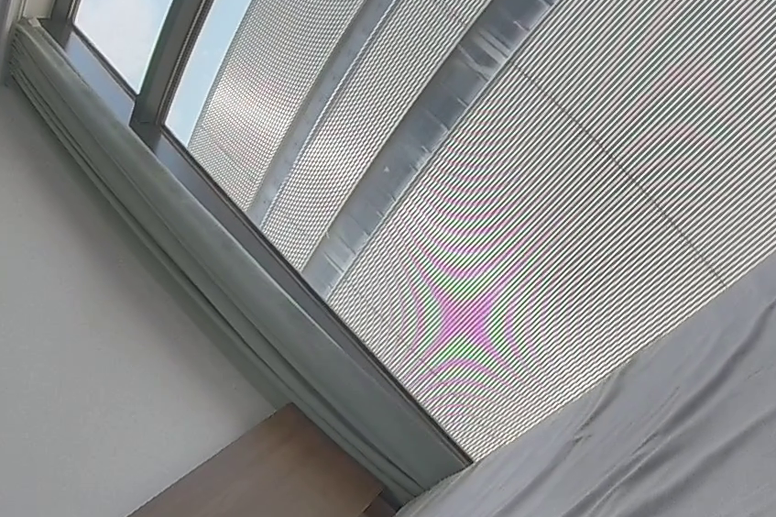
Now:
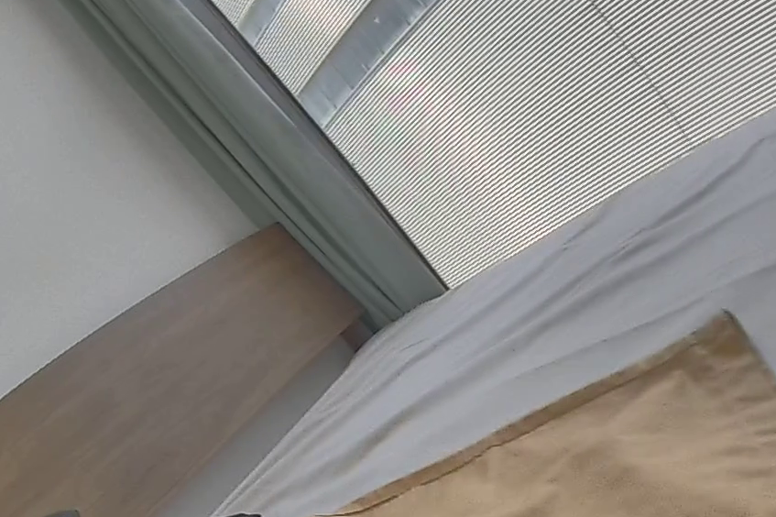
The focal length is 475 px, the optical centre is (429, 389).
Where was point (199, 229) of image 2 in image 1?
[213, 416]
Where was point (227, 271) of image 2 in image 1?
[242, 460]
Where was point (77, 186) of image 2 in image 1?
[93, 375]
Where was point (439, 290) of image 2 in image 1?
[461, 464]
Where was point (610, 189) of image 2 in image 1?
[621, 348]
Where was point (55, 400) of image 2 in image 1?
out of view
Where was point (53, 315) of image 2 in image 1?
[70, 510]
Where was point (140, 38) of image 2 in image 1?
[150, 224]
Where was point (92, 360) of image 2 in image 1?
out of view
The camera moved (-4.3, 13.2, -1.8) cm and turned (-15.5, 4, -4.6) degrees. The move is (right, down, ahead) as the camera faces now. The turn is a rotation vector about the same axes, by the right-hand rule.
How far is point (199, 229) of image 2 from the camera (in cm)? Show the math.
Same point in image 1: (213, 416)
Lens distortion: too large to triangulate
Estimated depth: about 127.0 cm
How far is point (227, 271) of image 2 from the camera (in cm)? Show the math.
Same point in image 1: (242, 460)
Lens distortion: too large to triangulate
Estimated depth: about 120.9 cm
